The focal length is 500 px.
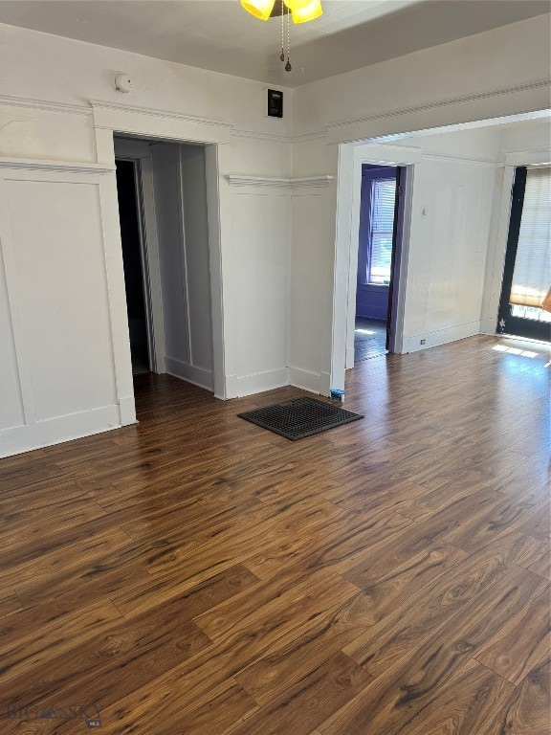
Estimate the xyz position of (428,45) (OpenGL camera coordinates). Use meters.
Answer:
(1.00, 2.12, -3.28)

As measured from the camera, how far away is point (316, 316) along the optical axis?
460 centimetres

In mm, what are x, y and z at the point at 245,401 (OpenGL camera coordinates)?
(-275, -310, -4543)

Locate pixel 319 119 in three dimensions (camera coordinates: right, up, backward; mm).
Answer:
(366, 2088, -4184)

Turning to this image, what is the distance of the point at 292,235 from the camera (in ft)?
15.2

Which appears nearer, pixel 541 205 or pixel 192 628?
pixel 192 628

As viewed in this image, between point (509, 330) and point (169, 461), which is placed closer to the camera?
point (169, 461)

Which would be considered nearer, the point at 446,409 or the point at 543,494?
the point at 543,494

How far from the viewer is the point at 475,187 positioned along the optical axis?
649 centimetres

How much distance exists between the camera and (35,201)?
128 inches

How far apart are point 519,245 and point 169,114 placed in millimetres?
5028

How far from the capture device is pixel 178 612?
2074mm

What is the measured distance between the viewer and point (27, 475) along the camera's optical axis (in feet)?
10.5

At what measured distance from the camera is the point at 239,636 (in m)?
1.95

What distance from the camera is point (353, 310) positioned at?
5566mm

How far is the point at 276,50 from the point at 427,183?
306cm

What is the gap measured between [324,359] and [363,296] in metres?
4.02

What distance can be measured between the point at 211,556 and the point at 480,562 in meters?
1.29

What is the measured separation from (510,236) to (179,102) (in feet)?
16.2

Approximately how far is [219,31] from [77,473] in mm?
2898

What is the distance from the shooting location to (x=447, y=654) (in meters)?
1.87

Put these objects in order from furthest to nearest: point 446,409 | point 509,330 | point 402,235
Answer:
1. point 509,330
2. point 402,235
3. point 446,409

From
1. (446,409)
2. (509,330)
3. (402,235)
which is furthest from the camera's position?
(509,330)
